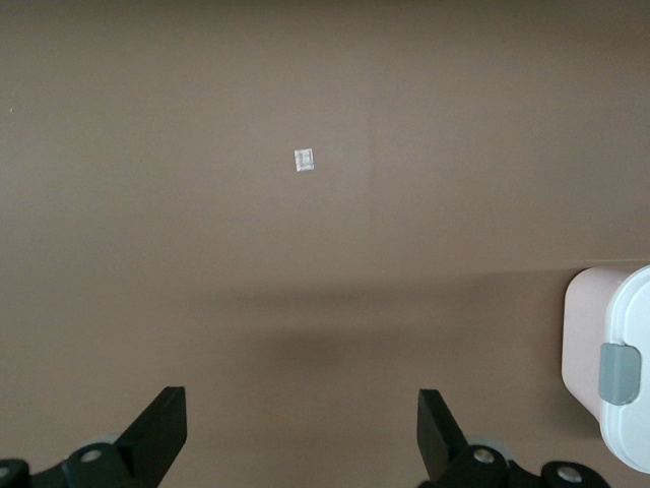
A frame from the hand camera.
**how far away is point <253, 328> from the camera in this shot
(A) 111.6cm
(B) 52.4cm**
B

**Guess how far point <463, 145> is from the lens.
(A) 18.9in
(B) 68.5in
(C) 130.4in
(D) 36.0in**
A

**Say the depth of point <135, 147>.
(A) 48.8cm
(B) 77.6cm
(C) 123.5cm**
A

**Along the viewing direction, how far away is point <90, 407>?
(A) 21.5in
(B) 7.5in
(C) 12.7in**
A

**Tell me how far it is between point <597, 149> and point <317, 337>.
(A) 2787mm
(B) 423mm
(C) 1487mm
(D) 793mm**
B

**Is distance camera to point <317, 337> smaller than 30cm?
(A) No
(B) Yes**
A

